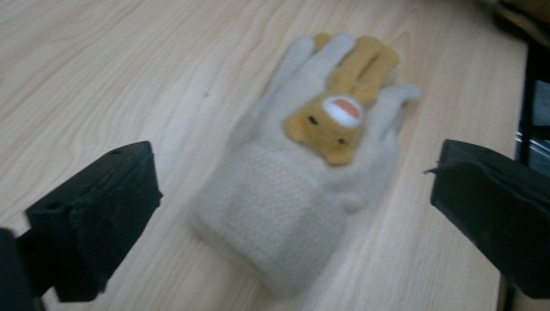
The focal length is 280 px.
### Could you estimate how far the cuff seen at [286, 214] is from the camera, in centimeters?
Around 14.1 cm.

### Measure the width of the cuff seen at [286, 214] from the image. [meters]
Roughly 0.076 m.

